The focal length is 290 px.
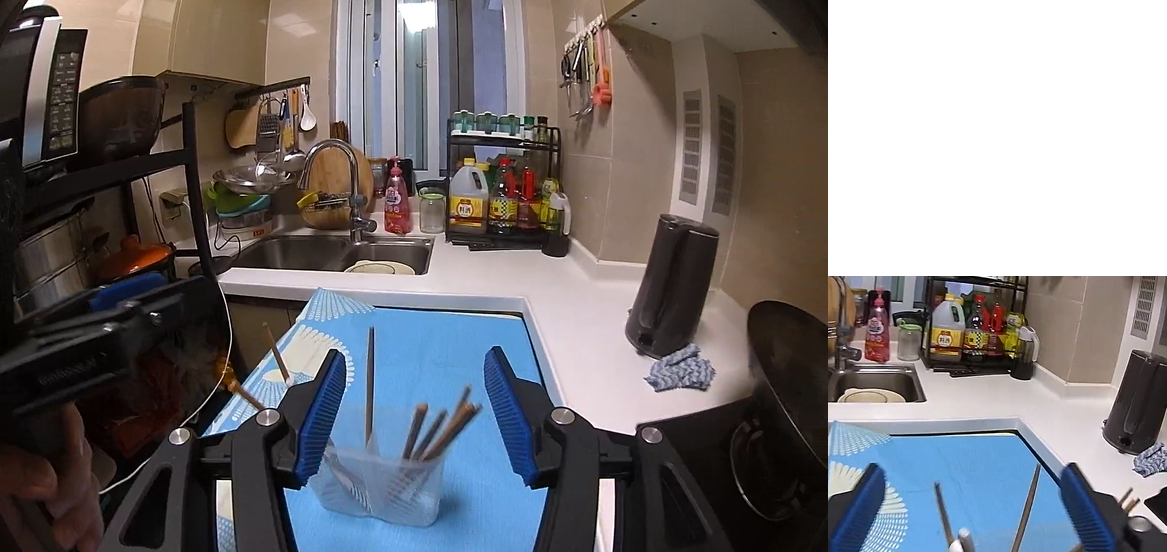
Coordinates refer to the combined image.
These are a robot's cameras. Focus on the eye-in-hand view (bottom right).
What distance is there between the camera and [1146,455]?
634 millimetres

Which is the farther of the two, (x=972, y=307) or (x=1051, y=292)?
(x=972, y=307)

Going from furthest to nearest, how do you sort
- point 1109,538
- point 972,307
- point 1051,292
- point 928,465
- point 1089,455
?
point 972,307, point 1051,292, point 1089,455, point 928,465, point 1109,538

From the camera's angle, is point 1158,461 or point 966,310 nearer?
point 1158,461

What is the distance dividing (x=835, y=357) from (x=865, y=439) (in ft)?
1.683

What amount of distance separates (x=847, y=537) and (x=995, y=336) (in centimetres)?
109.0

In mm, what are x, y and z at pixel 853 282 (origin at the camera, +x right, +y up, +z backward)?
(-620, 561, -1024)

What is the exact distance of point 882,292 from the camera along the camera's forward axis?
99.9 cm

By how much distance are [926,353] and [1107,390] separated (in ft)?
2.238

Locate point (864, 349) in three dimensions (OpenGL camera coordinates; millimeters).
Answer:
(-524, 250, -1020)

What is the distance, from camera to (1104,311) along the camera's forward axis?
2.834ft

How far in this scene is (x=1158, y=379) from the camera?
1.923 ft

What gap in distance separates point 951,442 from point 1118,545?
615mm

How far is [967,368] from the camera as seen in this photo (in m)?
1.055

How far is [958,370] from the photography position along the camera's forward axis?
3.376 feet

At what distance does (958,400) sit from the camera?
818mm

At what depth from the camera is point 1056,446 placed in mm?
658

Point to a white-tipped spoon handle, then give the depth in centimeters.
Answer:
[957, 549], 22.8 centimeters
